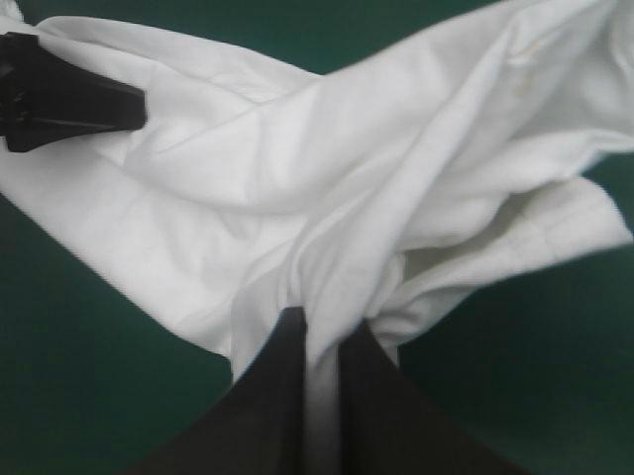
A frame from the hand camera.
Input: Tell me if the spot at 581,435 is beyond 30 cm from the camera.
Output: no
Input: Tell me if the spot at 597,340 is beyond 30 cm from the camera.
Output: no
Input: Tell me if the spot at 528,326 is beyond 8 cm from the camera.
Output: yes
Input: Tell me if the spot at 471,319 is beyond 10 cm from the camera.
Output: yes
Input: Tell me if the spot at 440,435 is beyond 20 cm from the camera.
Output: no
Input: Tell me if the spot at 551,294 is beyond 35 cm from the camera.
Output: no
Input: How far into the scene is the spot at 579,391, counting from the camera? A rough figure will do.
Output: It's 17 cm away.
